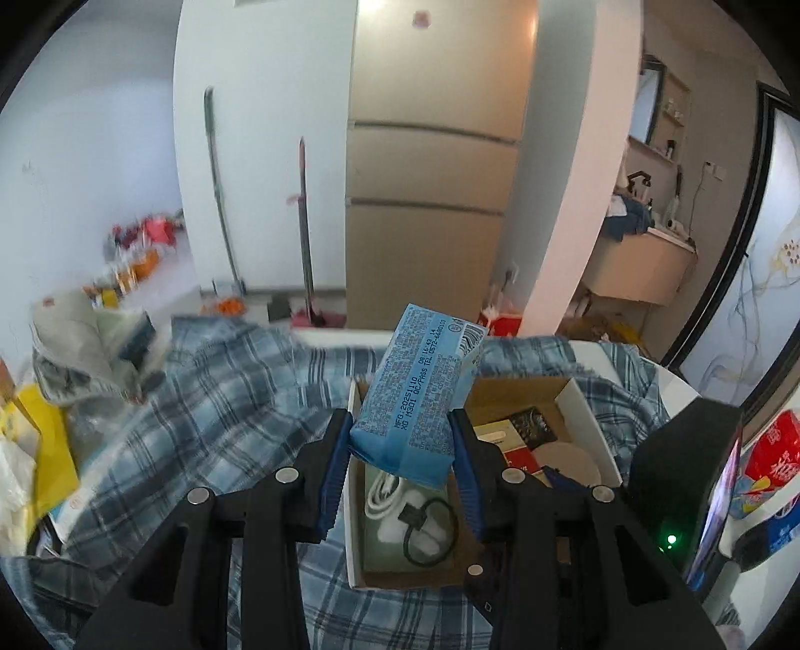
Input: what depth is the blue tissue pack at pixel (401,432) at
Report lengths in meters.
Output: 0.11 m
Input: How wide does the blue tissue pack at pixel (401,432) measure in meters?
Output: 0.04 m
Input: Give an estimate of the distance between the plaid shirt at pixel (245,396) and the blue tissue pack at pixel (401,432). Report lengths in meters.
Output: 0.23 m
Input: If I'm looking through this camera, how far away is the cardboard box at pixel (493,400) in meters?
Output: 0.31 m
